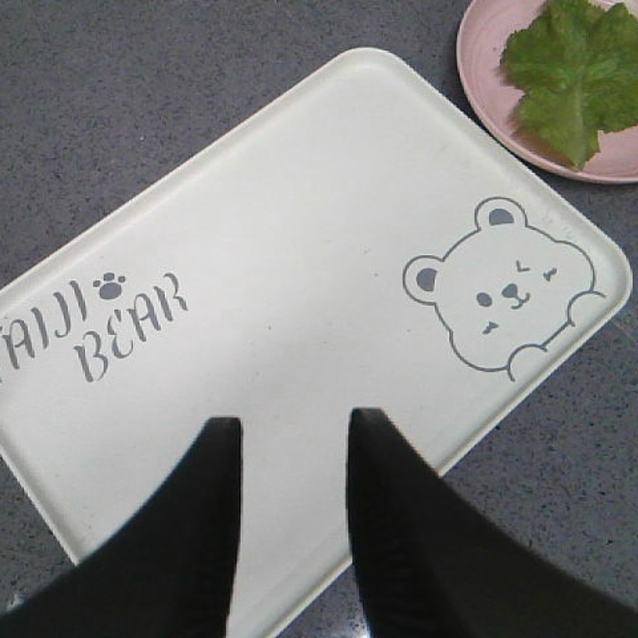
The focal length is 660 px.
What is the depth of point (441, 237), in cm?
45.1
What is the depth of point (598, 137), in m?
0.481
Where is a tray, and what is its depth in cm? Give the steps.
Position in the image: (354, 251)
Opposite edges: (57, 535), (482, 132)
Apparent size = sqrt((482 - 57)^2 + (535 - 132)^2) = 586 px
Actual size: about 38.1 cm
Depth = focal length * actual size / apparent size = 660 * 38.1 / 586 = 42.9 cm
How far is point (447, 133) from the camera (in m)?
0.481
